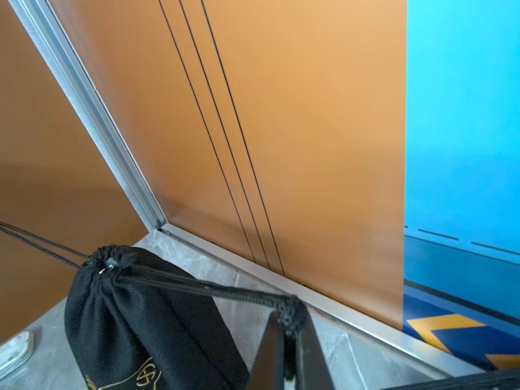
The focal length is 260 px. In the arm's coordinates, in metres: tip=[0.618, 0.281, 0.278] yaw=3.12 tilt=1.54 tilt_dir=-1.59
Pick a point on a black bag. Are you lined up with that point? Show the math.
Black bag: pixel (133, 333)
Going straight down, the gripper lands at: (291, 324)
Offset right in the image ≈ -0.147 m
Offset up in the image ≈ 0.066 m (as if seen from straight overhead; perspective puts the point's pixel below the landing spot)
Image right, in the arm's axes = (cos(yaw), sin(yaw)) = (cos(3.12), sin(3.12)) = (-1.000, 0.022)
Image up, in the arm's axes = (-sin(yaw), cos(yaw)) = (-0.022, -1.000)
Move = offset right × image right + offset up × image up = -0.147 × (-1.000, 0.022) + 0.066 × (-0.022, -1.000) = (0.146, -0.069) m
Goal = tip + move = (0.618, 0.281) + (0.146, -0.069) = (0.764, 0.212) m
Length of the move = √(0.146² + (-0.069)²) = 0.161 m
Lined up (within 0.02 m)? 0.161 ≥ 0.02, so no
